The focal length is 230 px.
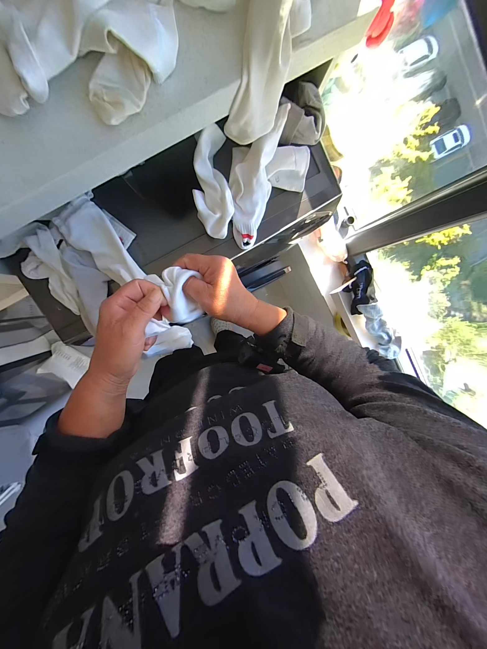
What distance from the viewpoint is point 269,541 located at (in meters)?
0.15

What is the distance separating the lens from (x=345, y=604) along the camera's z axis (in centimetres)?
11.8

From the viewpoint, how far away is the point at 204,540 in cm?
15.3

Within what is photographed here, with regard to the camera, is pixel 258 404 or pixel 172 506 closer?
pixel 172 506

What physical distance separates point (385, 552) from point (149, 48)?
0.43 m

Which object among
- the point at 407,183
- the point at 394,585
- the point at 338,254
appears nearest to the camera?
the point at 394,585

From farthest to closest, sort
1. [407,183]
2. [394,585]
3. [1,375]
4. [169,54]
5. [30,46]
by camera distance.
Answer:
[1,375] → [407,183] → [169,54] → [30,46] → [394,585]

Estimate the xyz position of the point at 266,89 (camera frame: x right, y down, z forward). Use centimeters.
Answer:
(2.8, -28.1, 28.1)

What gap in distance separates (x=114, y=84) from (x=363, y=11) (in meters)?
0.29

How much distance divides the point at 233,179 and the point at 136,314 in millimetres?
278

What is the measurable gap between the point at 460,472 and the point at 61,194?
1.529ft

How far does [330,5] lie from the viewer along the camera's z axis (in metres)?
0.26

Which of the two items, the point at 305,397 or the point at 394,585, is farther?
the point at 305,397

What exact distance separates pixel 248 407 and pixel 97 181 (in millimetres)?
330

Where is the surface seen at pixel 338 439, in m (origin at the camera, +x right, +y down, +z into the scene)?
(0.074, 0.089, 0.182)

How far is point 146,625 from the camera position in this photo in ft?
0.42

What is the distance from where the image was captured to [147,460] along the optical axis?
20.9cm

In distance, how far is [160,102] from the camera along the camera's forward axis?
10.29 inches

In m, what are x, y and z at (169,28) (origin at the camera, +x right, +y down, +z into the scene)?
(-0.076, -0.301, 0.238)

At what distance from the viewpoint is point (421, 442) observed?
0.588 ft

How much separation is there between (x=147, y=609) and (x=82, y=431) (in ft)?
0.54

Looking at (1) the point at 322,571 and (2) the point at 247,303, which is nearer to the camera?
(1) the point at 322,571

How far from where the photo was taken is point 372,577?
0.13 m
